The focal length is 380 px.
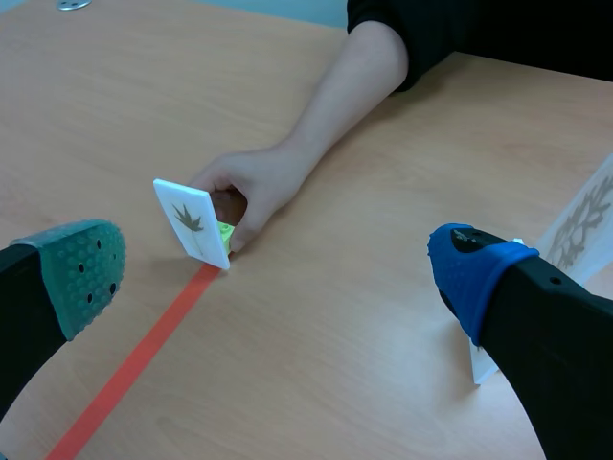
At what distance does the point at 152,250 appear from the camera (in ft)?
1.300

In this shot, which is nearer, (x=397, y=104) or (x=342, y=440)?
(x=342, y=440)

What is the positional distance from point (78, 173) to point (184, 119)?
0.153 metres

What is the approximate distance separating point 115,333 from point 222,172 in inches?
7.11

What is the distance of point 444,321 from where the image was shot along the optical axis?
33.6 centimetres

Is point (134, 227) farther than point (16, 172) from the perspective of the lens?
No

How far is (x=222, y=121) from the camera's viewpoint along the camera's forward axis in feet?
1.684

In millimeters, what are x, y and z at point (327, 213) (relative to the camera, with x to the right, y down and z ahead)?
(16, -16, 412)

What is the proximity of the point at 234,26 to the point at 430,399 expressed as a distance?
661 mm

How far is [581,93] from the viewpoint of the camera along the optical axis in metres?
0.507

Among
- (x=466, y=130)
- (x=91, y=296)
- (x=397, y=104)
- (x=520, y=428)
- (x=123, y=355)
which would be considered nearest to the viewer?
(x=91, y=296)

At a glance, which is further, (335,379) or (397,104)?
(397,104)

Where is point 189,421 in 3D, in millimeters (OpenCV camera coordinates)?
(-99, 155, 298)

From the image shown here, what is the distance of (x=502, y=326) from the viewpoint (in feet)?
0.287

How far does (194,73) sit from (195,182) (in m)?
0.300

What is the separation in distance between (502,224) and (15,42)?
0.877 meters

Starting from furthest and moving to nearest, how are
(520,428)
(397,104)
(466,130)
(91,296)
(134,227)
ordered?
1. (397,104)
2. (466,130)
3. (134,227)
4. (520,428)
5. (91,296)

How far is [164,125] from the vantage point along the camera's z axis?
0.517 meters

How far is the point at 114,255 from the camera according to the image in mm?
107

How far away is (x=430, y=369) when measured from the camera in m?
0.313

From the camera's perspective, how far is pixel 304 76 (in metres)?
0.563

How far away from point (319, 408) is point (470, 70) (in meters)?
0.508

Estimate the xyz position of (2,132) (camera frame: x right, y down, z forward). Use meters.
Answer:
(-0.447, -0.137, 0.532)
